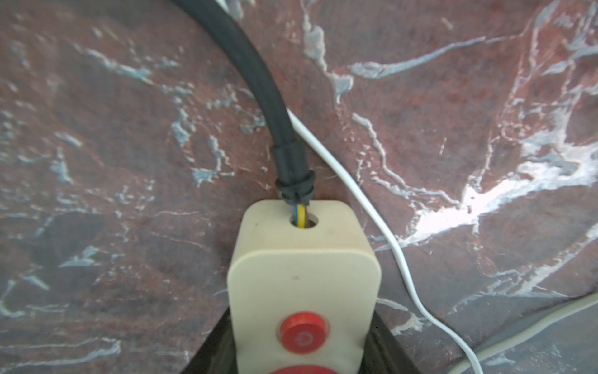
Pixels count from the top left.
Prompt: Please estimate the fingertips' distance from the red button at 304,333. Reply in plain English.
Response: The red button at 304,333 lies roughly 3.0 centimeters from the fingertips.

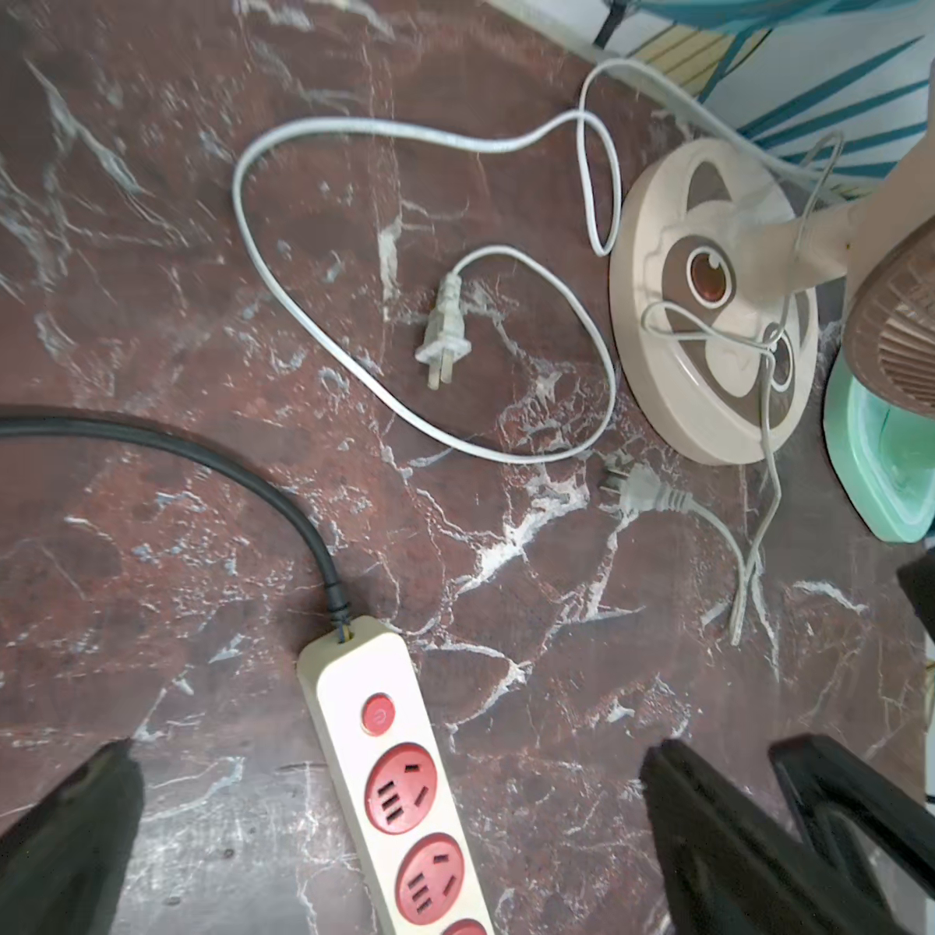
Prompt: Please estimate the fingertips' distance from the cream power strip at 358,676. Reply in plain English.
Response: The cream power strip at 358,676 lies roughly 14.1 centimeters from the fingertips.

